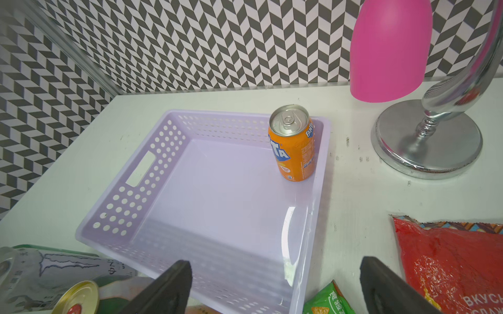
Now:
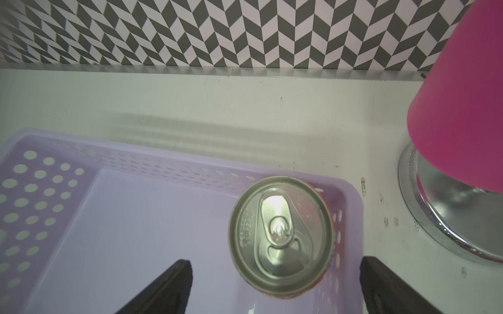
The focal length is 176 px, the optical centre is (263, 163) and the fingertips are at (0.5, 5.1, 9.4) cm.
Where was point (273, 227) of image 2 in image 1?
[286, 119]
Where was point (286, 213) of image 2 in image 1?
[291, 115]
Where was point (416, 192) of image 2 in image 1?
[378, 139]
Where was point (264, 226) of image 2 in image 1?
[283, 120]
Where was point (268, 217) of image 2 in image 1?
[284, 117]
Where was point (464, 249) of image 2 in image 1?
[409, 168]
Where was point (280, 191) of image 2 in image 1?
[289, 110]
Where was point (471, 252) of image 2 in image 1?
[414, 169]
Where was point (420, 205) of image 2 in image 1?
[380, 146]
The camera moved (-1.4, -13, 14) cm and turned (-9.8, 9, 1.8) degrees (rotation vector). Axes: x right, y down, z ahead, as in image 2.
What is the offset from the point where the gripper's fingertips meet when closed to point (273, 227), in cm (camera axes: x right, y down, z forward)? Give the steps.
In image 1: (286, 119)
Lens distortion: small, but non-square pixels can throw off triangulation
Depth by eye ≈ 9.4 cm
Right of the camera ≈ 0.6 cm
Down from the camera ≈ 3.2 cm
From the fingertips = (right, down, depth) - fingertips = (0.6, 3.2, 9.4) - (0.5, 5.1, 9.4) = (0.1, -1.9, 0.0) cm
Would the fingertips close on that exact spot? maybe
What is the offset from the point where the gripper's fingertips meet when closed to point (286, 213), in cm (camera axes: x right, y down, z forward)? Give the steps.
In image 1: (291, 115)
Lens distortion: small
Without the rotation = (291, 115) rotated by (9.8, -9, -1.8) degrees = (262, 81)
Shift in y = 81 - 213 = -132 px
Pixels from centre = 81 - 163 = -82 px
Depth = (focal length · move down - pixels from centre · move ahead) / shift = (176 · (-13) - (-82) · 14) / (-132) = (-2288 - (-1148)) / (-132) = -1140 / (-132) = 8.6 cm
Right of the camera ≈ 1.1 cm
Down from the camera ≈ 2.3 cm
From the fingertips = (right, down, depth) - fingertips = (1.1, 2.3, 8.6) - (0.5, 5.1, 9.4) = (0.6, -2.8, -0.8) cm
Would the fingertips close on that exact spot? no
